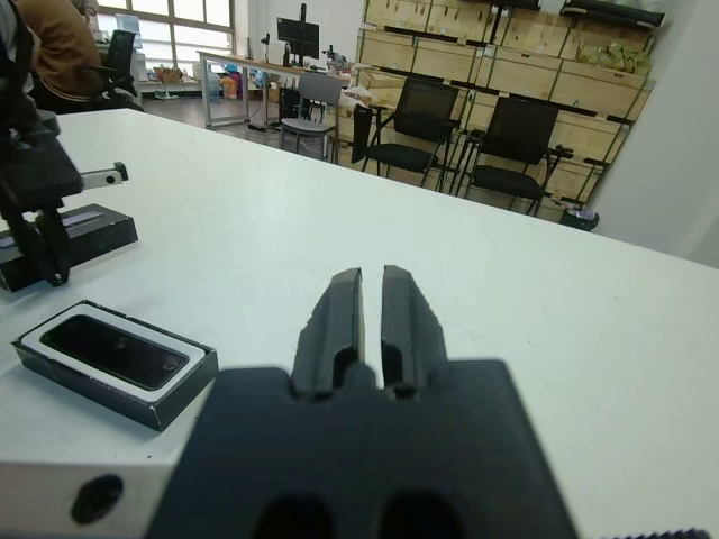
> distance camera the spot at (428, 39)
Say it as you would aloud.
nine feet
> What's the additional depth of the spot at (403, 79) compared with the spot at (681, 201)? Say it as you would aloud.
three feet
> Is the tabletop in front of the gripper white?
Yes, the tabletop is white.
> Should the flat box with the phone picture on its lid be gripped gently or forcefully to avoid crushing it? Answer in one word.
Gently
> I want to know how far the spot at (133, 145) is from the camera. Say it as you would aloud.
two feet
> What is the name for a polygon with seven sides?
A heptagon
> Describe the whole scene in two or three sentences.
A dark two-fingered gripper reaches over a large white tabletop, with flat dark boxes and part of another dark device on the left. Behind the table are several chairs, a desk with a monitor, and a stack of pale wooden crates against the wall. Windows let in light at the upper left, near someone in brown clothing.
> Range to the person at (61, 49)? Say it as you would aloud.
five feet
